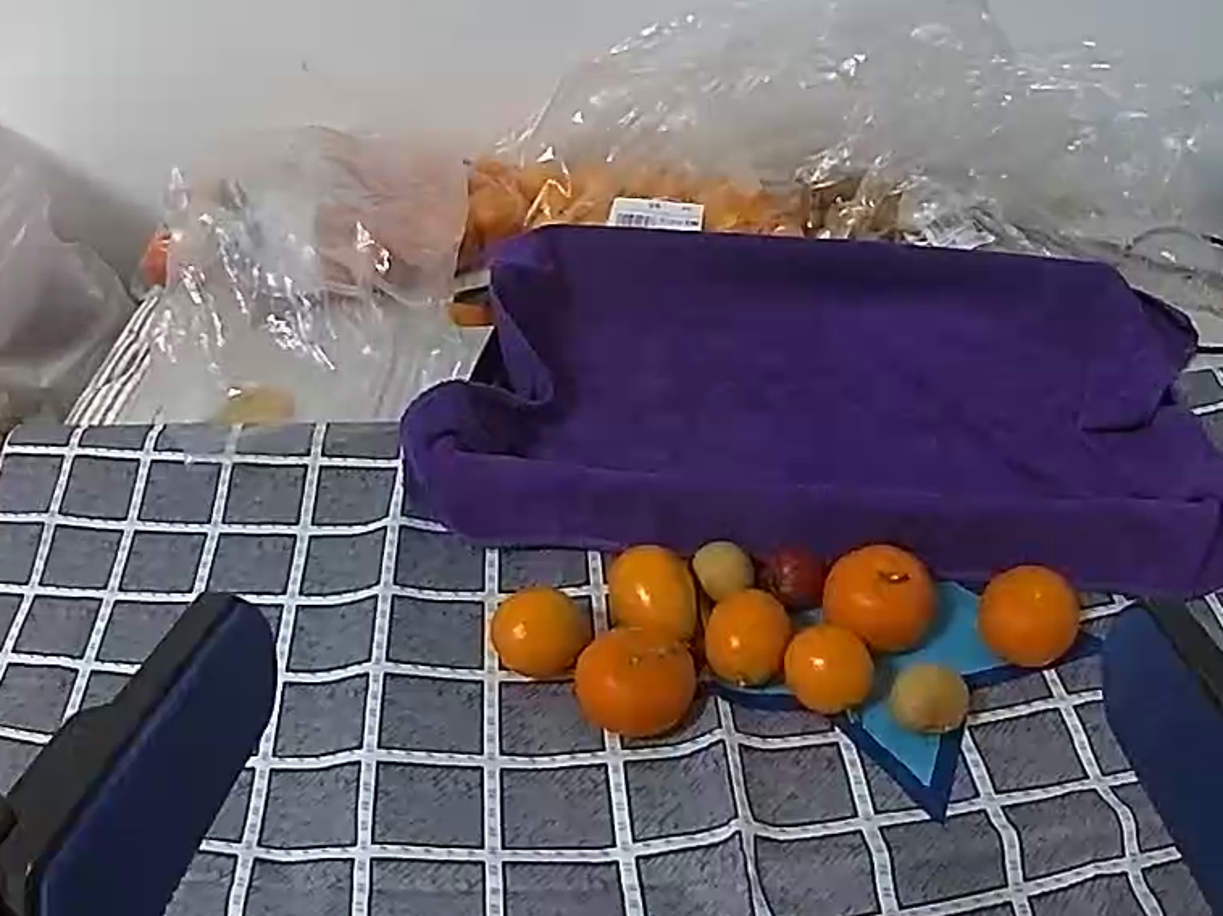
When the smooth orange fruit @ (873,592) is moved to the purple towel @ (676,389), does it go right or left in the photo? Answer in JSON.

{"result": "left"}

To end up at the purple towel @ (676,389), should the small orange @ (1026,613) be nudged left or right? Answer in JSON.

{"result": "left"}

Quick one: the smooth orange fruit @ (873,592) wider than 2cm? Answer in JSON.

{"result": true}

